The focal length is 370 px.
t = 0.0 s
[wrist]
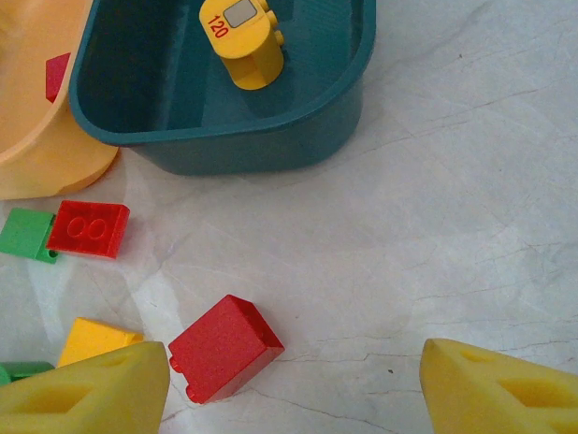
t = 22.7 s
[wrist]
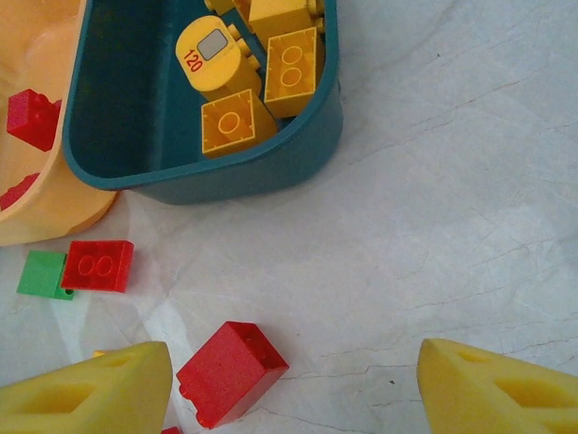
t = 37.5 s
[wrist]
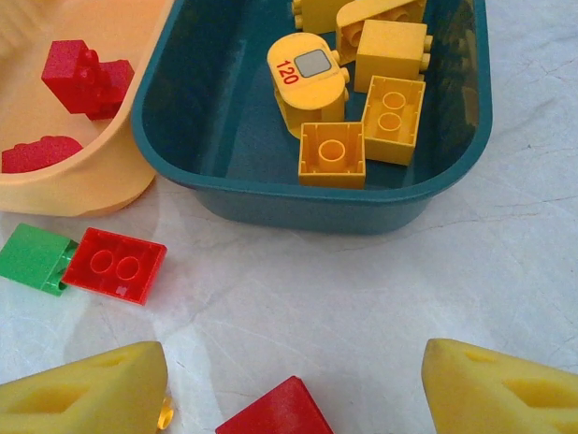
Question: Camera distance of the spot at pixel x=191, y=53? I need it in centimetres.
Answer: 21.6

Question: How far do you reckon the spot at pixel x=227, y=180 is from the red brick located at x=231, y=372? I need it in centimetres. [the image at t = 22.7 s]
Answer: 9.4

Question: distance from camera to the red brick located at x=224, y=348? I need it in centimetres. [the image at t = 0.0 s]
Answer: 16.3

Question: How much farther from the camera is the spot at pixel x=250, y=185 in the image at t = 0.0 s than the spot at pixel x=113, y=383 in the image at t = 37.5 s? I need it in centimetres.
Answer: 15.8

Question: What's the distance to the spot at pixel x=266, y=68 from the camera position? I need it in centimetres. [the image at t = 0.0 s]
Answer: 23.4

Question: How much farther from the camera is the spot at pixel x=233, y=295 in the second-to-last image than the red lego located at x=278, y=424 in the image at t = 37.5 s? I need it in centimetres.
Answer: 7.4

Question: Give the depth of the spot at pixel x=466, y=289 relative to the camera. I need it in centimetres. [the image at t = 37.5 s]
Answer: 18.8

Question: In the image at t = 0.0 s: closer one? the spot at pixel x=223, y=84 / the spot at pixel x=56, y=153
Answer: spot at pixel x=56, y=153

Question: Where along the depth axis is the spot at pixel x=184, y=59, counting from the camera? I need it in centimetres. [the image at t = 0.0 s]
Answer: 27.1

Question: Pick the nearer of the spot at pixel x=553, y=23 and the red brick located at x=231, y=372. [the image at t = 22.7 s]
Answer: red brick located at x=231, y=372

